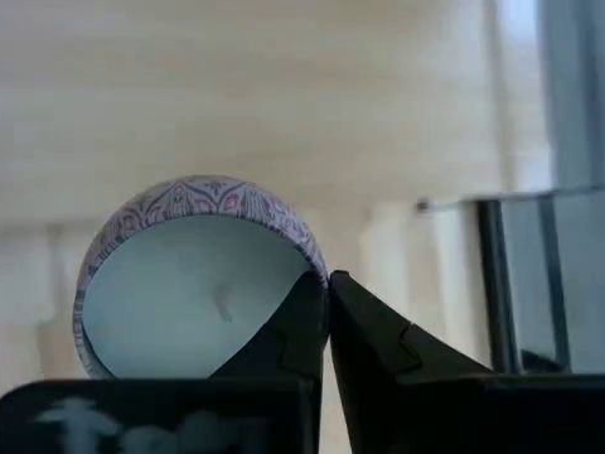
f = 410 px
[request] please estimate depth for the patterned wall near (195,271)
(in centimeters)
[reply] 11
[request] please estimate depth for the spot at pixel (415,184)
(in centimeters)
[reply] 25
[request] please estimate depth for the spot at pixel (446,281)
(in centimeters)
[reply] 42
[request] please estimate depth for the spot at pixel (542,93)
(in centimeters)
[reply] 28
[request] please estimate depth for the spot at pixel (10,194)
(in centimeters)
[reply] 17
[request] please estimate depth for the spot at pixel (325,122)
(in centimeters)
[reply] 23
